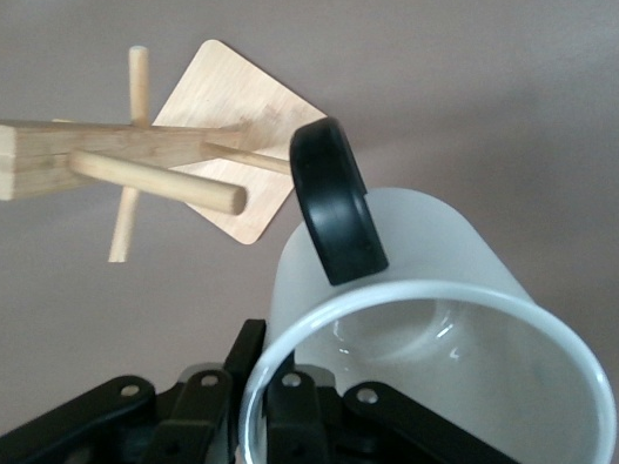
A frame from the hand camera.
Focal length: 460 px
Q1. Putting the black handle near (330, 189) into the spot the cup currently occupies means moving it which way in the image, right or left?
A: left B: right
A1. B

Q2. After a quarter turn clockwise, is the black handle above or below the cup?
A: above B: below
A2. A

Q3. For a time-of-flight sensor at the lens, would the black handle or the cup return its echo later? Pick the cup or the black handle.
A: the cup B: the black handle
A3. A

